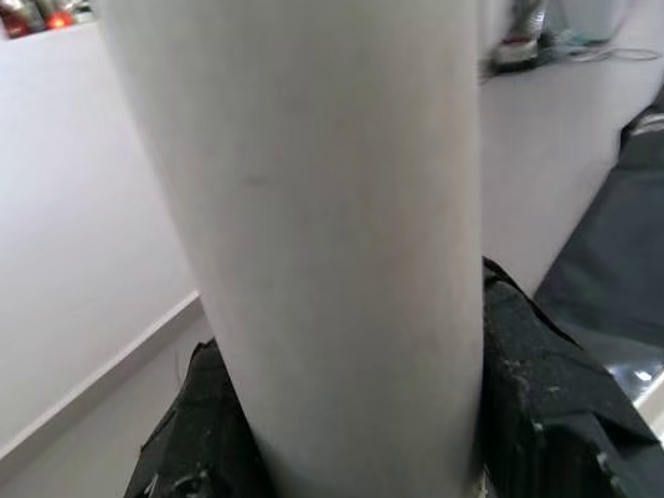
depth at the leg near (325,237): 5.2 cm
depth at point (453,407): 6.4 cm
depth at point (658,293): 35.6 cm
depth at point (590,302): 35.8 cm
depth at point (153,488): 5.7 cm
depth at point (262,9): 4.7 cm
